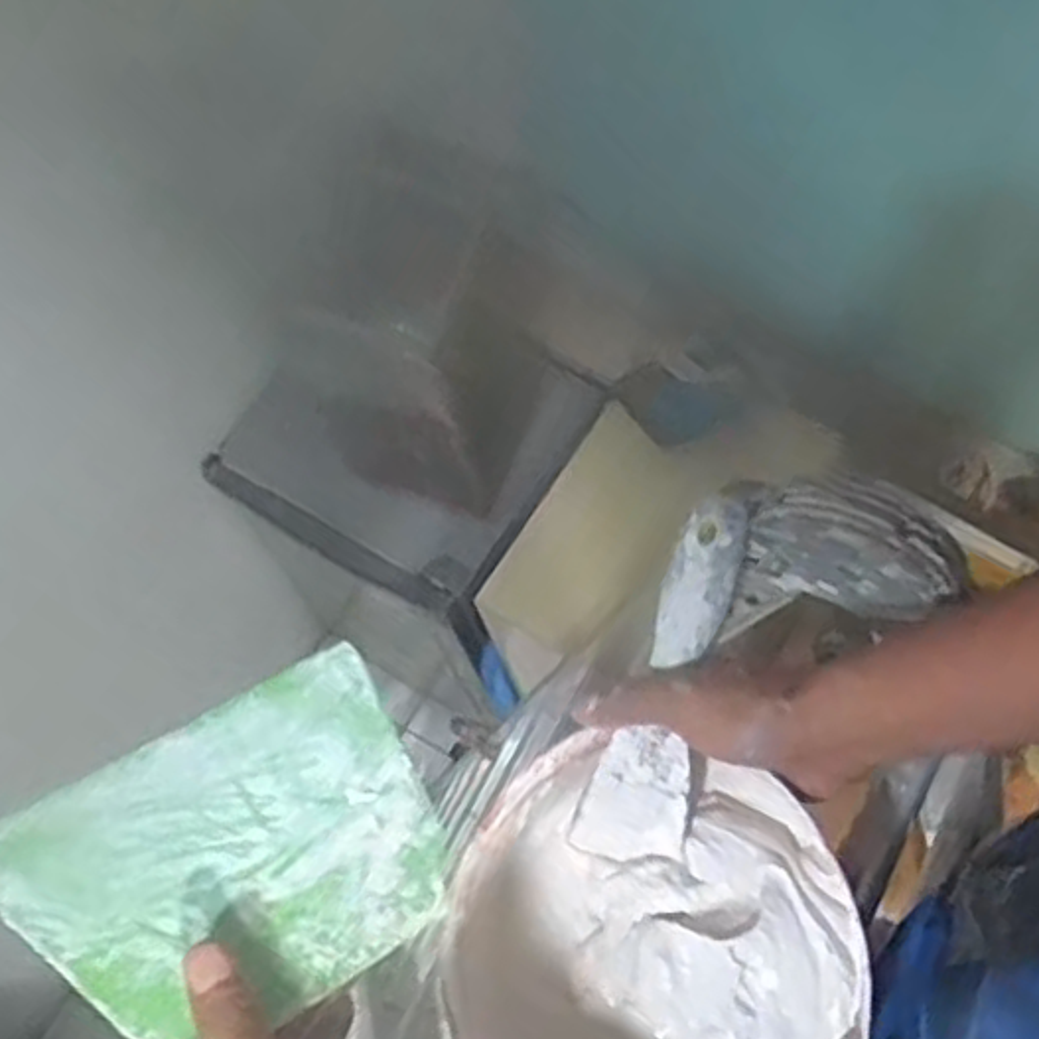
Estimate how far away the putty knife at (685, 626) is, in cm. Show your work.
Opposite edges: (730, 491), (619, 864)
Actual size parallel to the image plane ~ 18.5 cm
Apparent size = sqrt((730 - 619)**2 + (864 - 491)**2) = 389 px
Focal length ~ 1160 px
Depth = focal length * actual size / apparent size = 1160 * 18.5 / 389 = 55.2 cm
